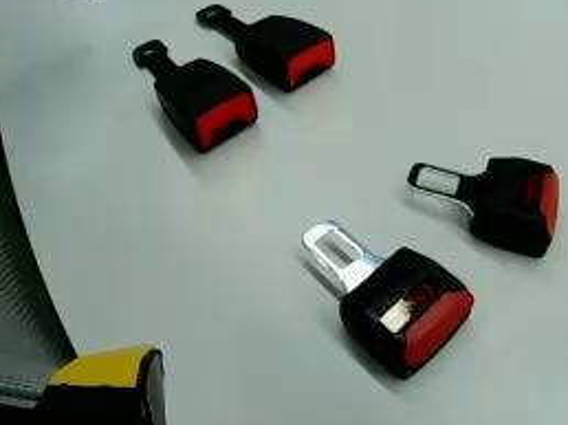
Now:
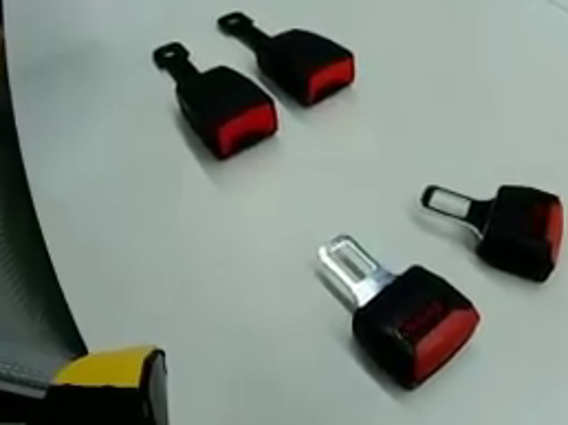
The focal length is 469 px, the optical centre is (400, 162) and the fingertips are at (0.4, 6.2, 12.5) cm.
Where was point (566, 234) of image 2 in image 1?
[562, 205]
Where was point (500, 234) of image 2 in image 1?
[493, 209]
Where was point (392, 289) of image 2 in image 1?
[381, 274]
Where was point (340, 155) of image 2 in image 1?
[322, 138]
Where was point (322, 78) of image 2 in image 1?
[302, 62]
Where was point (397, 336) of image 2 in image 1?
[387, 323]
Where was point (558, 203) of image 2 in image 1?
[551, 173]
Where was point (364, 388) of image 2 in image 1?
[357, 379]
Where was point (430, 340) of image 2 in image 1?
[422, 325]
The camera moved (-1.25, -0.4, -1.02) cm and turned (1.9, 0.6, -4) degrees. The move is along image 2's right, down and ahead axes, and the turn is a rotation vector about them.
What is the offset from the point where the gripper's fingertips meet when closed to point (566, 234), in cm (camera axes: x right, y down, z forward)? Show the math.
In image 1: (562, 205)
Lens distortion: too large to triangulate
Estimated depth ≈ 30.6 cm
Right of the camera ≈ 11.5 cm
Down from the camera ≈ 5.0 cm
From the fingertips = (right, down, depth) - fingertips = (11.5, 5.0, 30.6) - (0.4, 6.2, 12.5) = (11.1, -1.2, 18.1) cm
Between the fingers? no
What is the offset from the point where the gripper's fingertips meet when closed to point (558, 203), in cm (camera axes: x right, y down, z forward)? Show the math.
In image 1: (551, 173)
Lens distortion: too large to triangulate
Estimated depth ≈ 28.9 cm
Right of the camera ≈ 10.2 cm
Down from the camera ≈ 2.7 cm
From the fingertips = (right, down, depth) - fingertips = (10.2, 2.7, 28.9) - (0.4, 6.2, 12.5) = (9.8, -3.5, 16.4) cm
Between the fingers? no
